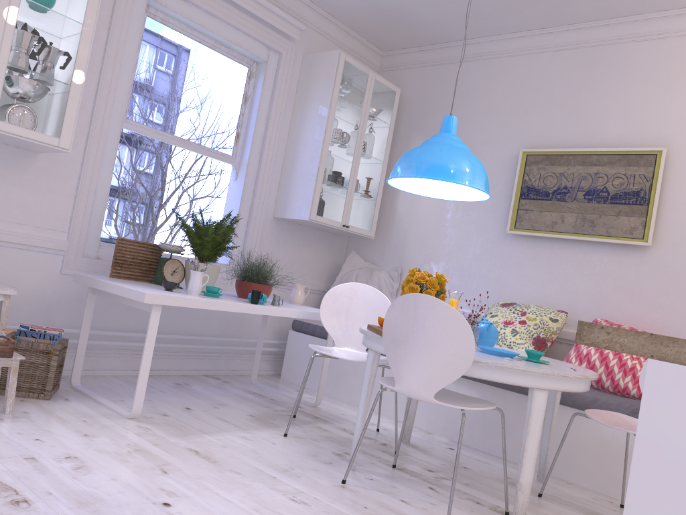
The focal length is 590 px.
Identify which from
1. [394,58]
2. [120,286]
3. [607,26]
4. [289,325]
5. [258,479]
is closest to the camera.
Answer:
[258,479]

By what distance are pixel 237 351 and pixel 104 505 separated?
2665 millimetres

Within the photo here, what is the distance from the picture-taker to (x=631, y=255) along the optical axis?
12.6 ft

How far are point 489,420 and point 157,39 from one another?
3.22 metres

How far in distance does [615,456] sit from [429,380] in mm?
1398

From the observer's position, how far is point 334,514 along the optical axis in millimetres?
2151

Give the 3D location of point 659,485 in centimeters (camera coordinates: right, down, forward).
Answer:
(55, 39, 103)

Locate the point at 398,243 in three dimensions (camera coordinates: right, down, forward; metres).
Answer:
(0.47, -0.12, 5.03)

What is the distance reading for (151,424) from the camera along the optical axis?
2.84 m

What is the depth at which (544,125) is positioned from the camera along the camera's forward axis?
435 cm

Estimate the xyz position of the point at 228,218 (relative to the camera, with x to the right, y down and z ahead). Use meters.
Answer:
(-0.69, -0.24, 3.58)

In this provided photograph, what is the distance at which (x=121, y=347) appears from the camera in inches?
151

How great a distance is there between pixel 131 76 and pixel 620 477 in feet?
11.8

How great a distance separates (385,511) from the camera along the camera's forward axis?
89.5 inches

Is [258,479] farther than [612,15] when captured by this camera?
No

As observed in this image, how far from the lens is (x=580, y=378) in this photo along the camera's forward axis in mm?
2468

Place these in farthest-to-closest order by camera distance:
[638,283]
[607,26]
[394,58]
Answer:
[394,58] > [607,26] > [638,283]

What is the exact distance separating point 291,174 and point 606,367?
2.59 m

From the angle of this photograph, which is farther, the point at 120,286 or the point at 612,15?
the point at 612,15

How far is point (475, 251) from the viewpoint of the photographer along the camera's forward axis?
4556 millimetres

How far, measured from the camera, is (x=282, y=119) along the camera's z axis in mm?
4615

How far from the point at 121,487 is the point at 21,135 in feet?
5.88

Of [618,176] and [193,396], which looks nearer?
[193,396]
